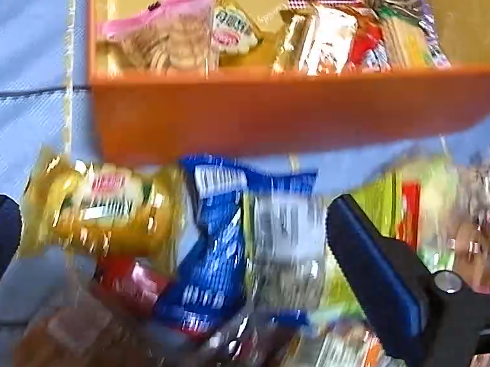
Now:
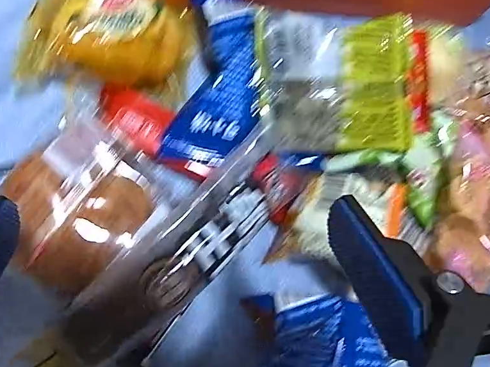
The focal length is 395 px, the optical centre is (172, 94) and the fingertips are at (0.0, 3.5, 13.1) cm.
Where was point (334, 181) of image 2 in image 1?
[312, 346]
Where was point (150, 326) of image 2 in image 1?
out of view
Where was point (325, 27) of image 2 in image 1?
[309, 207]
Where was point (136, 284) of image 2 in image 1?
out of view
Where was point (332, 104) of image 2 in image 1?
[314, 277]
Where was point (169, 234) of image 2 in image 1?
out of view
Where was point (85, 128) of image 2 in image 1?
[84, 304]
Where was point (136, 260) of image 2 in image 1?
out of view
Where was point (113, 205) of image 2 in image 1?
out of view
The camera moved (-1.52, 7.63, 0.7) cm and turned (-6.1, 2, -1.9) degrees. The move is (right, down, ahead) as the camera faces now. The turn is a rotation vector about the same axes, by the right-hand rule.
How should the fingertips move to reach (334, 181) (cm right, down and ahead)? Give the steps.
Match in image 1: (312, 346)
Lens distortion: too large to triangulate
Depth ≈ 19.1 cm
Right of the camera ≈ 8.5 cm
Down from the camera ≈ 4.6 cm
From the fingertips = (right, down, depth) - fingertips = (8.5, 4.6, 19.1) - (0.0, 3.5, 13.1) = (8.5, 1.1, 6.0) cm
Would the fingertips close on that exact spot? no
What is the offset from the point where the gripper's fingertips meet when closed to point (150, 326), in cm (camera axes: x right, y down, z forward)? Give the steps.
Match in image 1: out of view, so can't triangulate
Depth ≈ 14.9 cm
Right of the camera ≈ -0.9 cm
Down from the camera ≈ 10.0 cm
From the fingertips = (right, down, depth) - fingertips = (-0.9, 10.0, 14.9) - (0.0, 3.5, 13.1) = (-0.9, 6.5, 1.8) cm
Would the fingertips close on that exact spot? no
